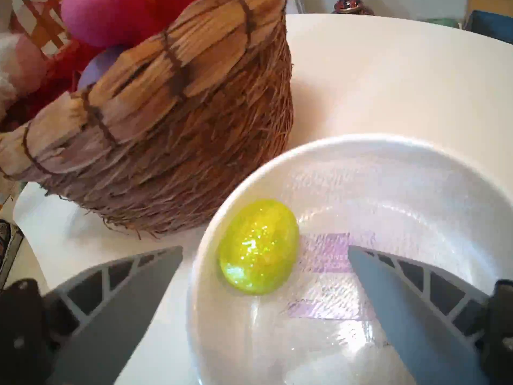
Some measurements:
If you flipped this picture across its horizontal axis, on which side of the pink egg at column 104, row 8 would the glittery yellow-green egg at column 259, row 247 be: left or right? -> right
If the image centre were the origin and the x-axis pointed right, would the white bowl at column 448, row 176's x value be negative or positive? -> positive
Is the wicker basket at column 163, row 123 closer to the image's left edge than to its right edge? -> yes
